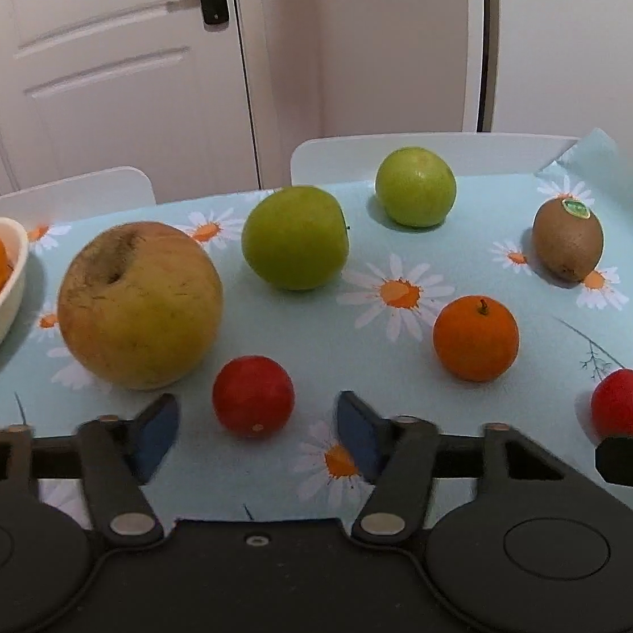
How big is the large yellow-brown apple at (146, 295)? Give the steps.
Physical span ≈ 7.0 cm
Edges: (100, 379), (182, 231)
Apparent span = √((182 - 100)² + (379 - 231)²) = 169 px
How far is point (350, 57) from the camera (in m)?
0.692
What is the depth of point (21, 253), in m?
0.227
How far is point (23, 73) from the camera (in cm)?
93.2
